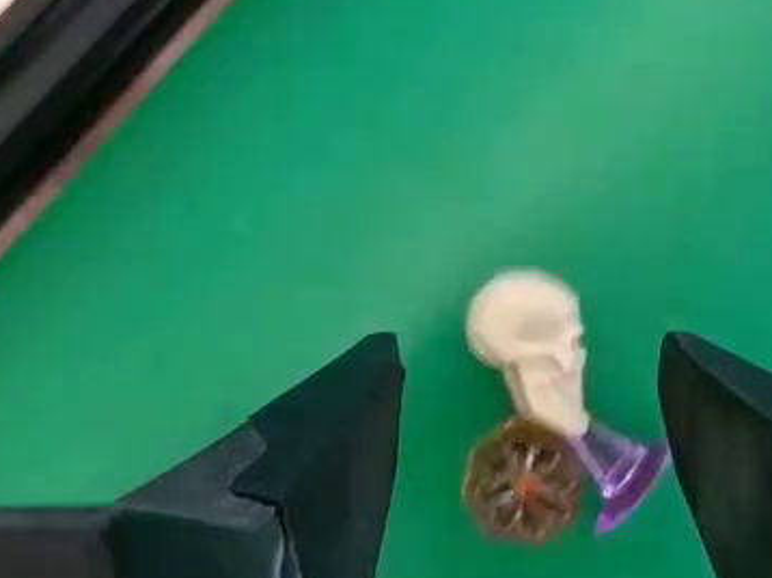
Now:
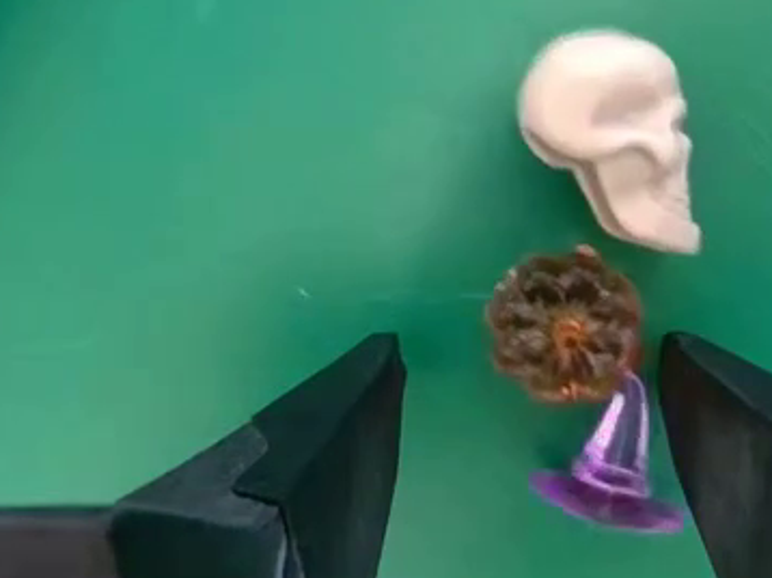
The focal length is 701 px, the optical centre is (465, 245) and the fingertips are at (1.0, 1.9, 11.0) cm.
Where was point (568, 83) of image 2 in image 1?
[500, 306]
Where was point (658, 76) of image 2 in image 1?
[565, 307]
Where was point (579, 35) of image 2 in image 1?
[511, 272]
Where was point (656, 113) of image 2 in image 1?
[562, 332]
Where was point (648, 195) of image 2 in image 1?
[554, 390]
